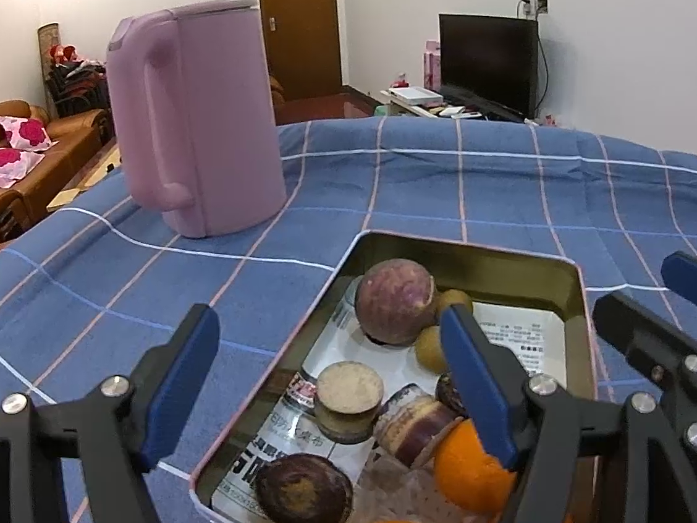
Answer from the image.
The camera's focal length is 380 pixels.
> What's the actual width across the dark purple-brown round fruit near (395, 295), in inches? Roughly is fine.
2 inches
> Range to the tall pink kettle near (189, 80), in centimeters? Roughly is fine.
28 centimeters
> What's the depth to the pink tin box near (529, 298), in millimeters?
226 millimeters
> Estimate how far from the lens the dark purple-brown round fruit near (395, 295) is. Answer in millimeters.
200 millimeters
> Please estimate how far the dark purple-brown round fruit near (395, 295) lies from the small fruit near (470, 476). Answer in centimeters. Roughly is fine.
11 centimeters
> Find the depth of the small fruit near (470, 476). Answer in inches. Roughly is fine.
4 inches
